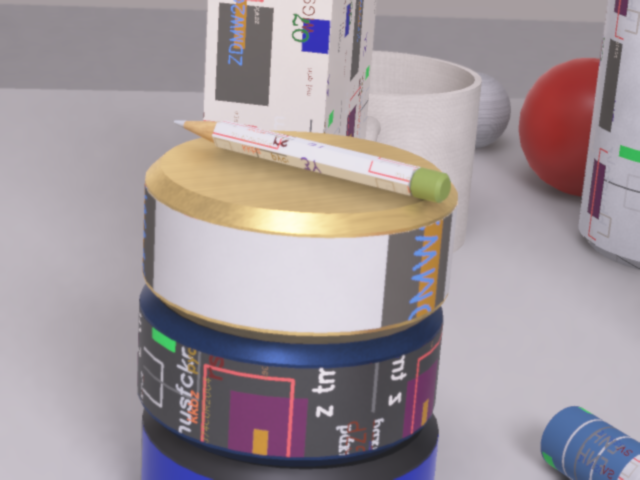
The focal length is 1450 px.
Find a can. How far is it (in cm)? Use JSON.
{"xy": [293, 245], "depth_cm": 35.4}
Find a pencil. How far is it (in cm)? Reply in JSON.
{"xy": [324, 159], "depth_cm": 38.4}
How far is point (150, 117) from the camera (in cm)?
84.0
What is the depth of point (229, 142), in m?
0.40
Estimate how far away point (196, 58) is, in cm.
428.2
